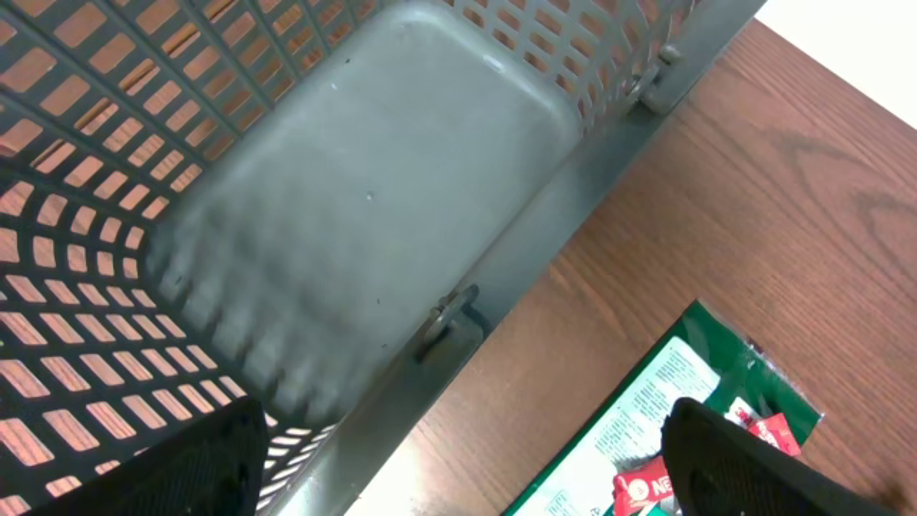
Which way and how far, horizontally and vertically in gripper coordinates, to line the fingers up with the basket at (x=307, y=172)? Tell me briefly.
It's 14.0 cm left and 4.2 cm down.
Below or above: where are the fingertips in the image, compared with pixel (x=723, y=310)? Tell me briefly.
The fingertips appear below pixel (x=723, y=310) in the image.
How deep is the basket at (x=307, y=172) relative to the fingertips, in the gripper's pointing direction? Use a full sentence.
Only counting the approach direction, the basket is forward of the fingertip plane by 34.0 cm.
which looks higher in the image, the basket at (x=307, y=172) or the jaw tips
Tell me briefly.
In the image, the basket at (x=307, y=172) appears higher than the jaw tips.
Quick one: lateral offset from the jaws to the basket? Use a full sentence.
Taken left-right from the claw, the basket is located 14.0 cm left.
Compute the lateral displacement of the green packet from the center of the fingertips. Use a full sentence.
The lateral shift required before the jaws line up with the green packet is 21.0 cm right.
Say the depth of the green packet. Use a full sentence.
From the lens, the green packet is about 39.9 cm away.
